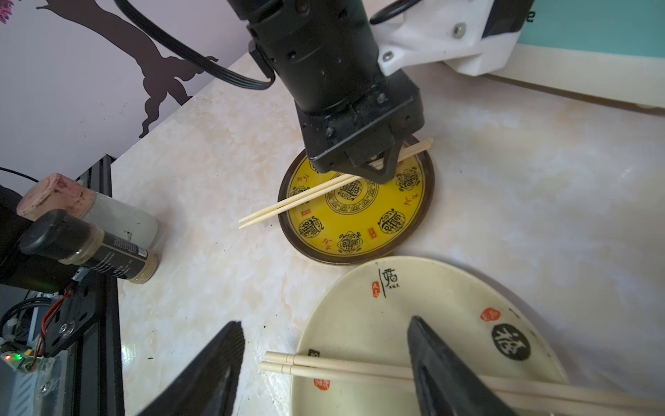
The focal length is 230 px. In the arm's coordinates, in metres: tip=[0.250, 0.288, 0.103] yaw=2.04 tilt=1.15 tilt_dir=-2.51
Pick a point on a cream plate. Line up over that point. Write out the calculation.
Cream plate: pixel (396, 288)
Spot straight below the gripper: (367, 357)
Error right in the image: about 0.027 m
Error up in the image: about 0.040 m
Image right, in the arm's axes = (cos(yaw), sin(yaw)) = (cos(2.04), sin(2.04)) = (-0.452, 0.892)
Image up, in the arm's axes = (-sin(yaw), cos(yaw)) = (-0.892, -0.452)
Move = error right * image right + error up * image up = 0.027 * (-0.452, 0.892) + 0.040 * (-0.892, -0.452) = (-0.048, 0.006) m
Goal = tip + move = (0.250, 0.288) + (-0.048, 0.006) = (0.202, 0.294) m
Length of the move = sqrt((-0.048)^2 + 0.006^2) = 0.048 m
Lined up to begin with (within 0.02 m)? 0.048 >= 0.02, so no
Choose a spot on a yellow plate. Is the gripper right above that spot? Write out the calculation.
Yellow plate: pixel (356, 223)
Spot straight below the gripper: (367, 357)
Error right in the image: about 0.001 m
Error up in the image: about 0.098 m
Image right, in the arm's axes = (cos(yaw), sin(yaw)) = (cos(2.04), sin(2.04)) = (-0.452, 0.892)
Image up, in the arm's axes = (-sin(yaw), cos(yaw)) = (-0.892, -0.452)
Move = error right * image right + error up * image up = 0.001 * (-0.452, 0.892) + 0.098 * (-0.892, -0.452) = (-0.088, -0.043) m
Goal = tip + move = (0.250, 0.288) + (-0.088, -0.043) = (0.162, 0.245) m
Length of the move = sqrt((-0.088)^2 + (-0.043)^2) = 0.098 m
Lined up (within 0.02 m)? 0.098 >= 0.02, so no
